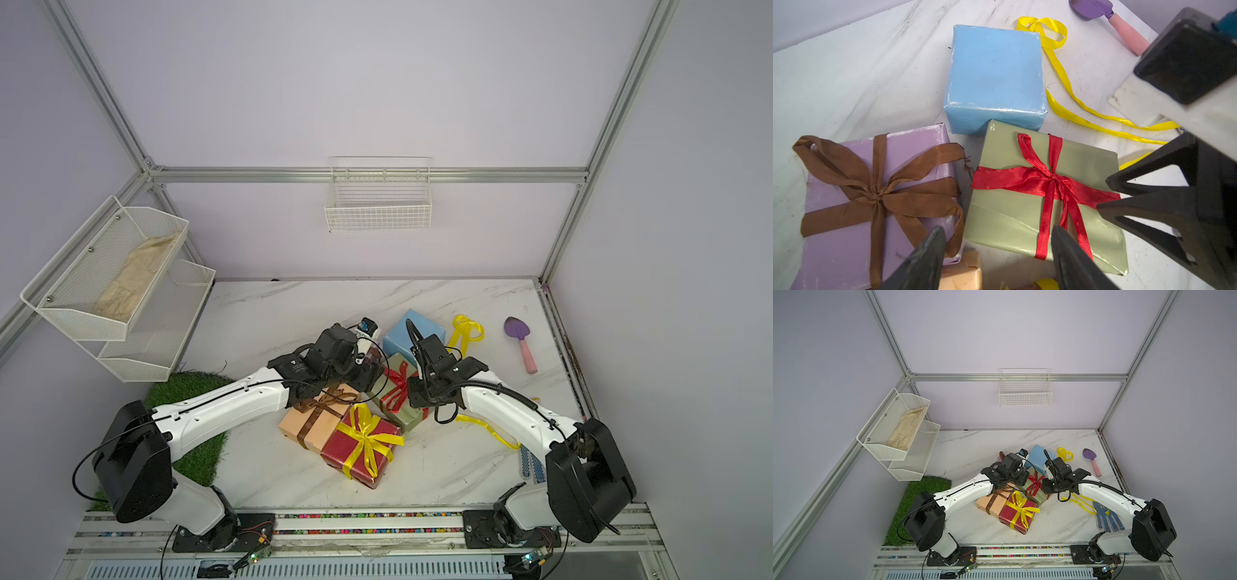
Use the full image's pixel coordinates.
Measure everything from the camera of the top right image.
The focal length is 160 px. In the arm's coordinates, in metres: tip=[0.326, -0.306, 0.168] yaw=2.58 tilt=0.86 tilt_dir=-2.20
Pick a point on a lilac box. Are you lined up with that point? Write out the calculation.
Lilac box: pixel (913, 148)
Where the gripper would land if lowered vertically: (995, 226)
Offset right in the picture ≈ -0.090 m
Offset up in the picture ≈ 0.073 m
Picture right, in the arm's axes = (cos(yaw), sin(yaw)) = (cos(2.58), sin(2.58)) = (-0.846, 0.533)
Picture up, in the arm's axes = (-sin(yaw), cos(yaw)) = (-0.533, -0.846)
Move = offset right × picture right + offset up × picture up = -0.090 × (-0.846, 0.533) + 0.073 × (-0.533, -0.846) = (0.037, -0.110) m
Target = tip + move = (0.326, -0.306) + (0.037, -0.110) = (0.363, -0.416) m
Distance to move = √(0.037² + (-0.110)²) = 0.116 m
Lined up (within 0.02 m)? 0.116 ≥ 0.02, so no
